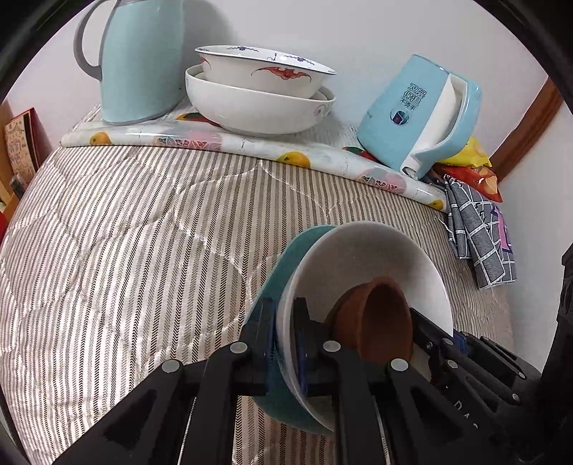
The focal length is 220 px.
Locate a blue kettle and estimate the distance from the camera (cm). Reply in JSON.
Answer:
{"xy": [419, 114], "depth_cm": 22.0}

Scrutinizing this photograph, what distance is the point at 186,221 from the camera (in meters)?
0.18

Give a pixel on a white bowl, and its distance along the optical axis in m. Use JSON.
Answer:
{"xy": [358, 258], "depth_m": 0.132}

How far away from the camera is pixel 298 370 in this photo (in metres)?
0.07

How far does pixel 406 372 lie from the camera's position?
0.195 feet

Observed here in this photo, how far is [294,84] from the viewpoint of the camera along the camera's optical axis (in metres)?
0.18

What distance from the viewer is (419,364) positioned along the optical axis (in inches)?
4.37

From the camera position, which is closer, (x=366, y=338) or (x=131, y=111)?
(x=366, y=338)

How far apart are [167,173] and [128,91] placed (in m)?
0.14

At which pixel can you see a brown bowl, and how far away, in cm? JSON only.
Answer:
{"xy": [380, 322], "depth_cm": 12.3}

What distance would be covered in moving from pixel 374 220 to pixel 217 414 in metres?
0.25

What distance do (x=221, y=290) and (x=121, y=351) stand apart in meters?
0.09

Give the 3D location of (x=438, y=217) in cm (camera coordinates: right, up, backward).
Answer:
(26.7, 5.3, -30.5)

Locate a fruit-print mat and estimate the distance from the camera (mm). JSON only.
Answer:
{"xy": [229, 143], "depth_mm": 211}

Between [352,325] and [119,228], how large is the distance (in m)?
0.19

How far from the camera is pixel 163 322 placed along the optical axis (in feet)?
0.44

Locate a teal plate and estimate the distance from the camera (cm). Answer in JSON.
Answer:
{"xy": [283, 272], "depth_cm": 12.9}

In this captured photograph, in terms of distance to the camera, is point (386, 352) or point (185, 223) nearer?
point (386, 352)

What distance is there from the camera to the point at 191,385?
62mm

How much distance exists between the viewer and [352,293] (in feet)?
0.33

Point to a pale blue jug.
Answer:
[143, 61]

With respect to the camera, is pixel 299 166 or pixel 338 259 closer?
pixel 338 259

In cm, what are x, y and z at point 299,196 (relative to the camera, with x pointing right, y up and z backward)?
(1.7, 5.5, -22.5)
